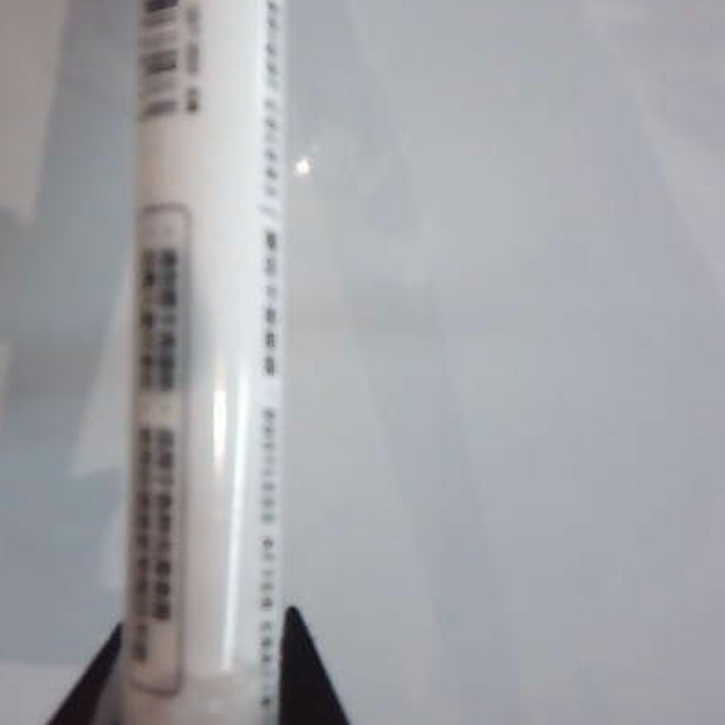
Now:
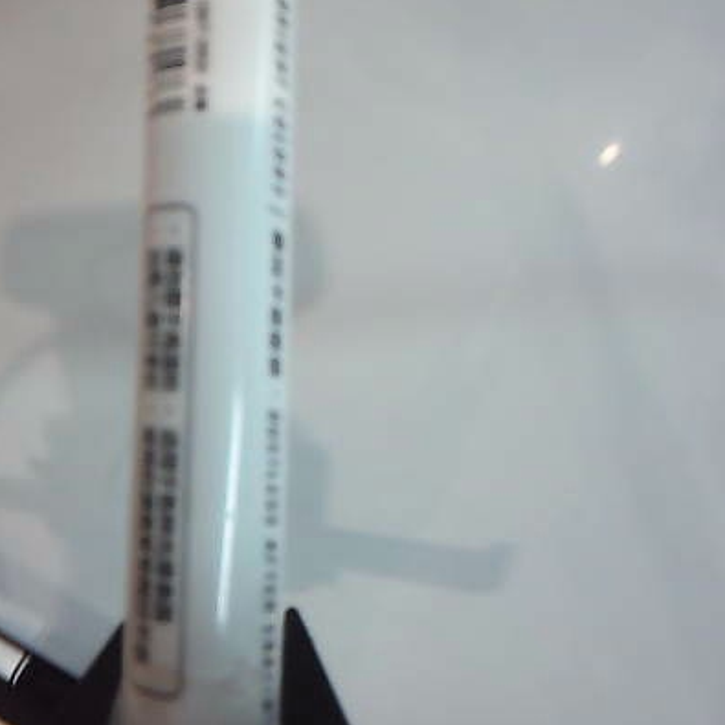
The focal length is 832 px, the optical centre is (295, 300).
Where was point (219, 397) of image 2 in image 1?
moved
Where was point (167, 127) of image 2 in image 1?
moved
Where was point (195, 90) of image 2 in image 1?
moved
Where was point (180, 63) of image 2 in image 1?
moved
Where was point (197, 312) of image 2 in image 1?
moved
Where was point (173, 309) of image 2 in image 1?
moved
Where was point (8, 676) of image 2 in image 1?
out of view
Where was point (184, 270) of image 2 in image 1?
moved
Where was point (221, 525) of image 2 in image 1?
moved
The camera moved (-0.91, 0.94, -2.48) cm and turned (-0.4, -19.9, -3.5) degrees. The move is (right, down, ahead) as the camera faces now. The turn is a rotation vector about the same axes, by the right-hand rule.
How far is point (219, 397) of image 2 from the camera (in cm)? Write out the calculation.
In image 1: it moved, so can't triangulate
Depth ≈ 7.7 cm
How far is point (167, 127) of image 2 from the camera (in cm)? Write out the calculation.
In image 1: it moved, so can't triangulate
Depth ≈ 7.9 cm
